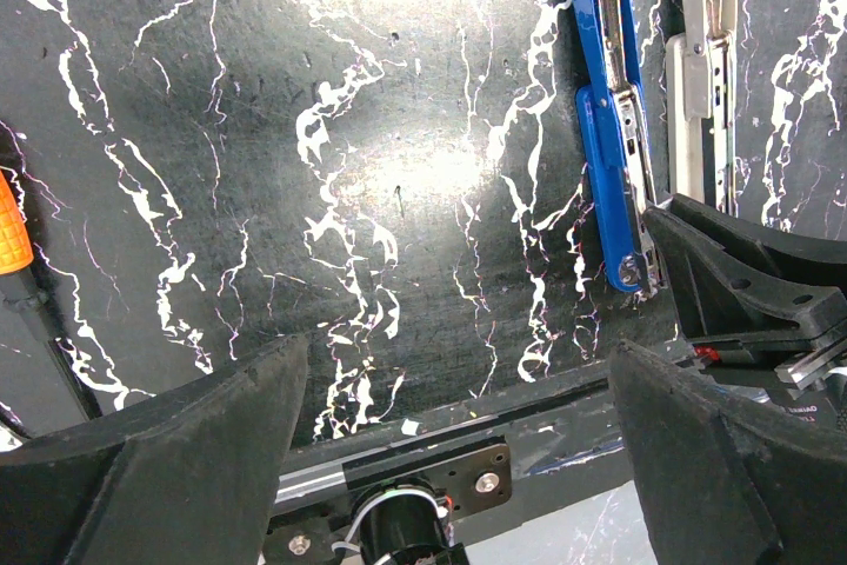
lateral gap from the jaws to the orange screwdriver (inches; use signs: + is right): -8.1
forward reach from fingertips to the orange screwdriver (inches): 3.0
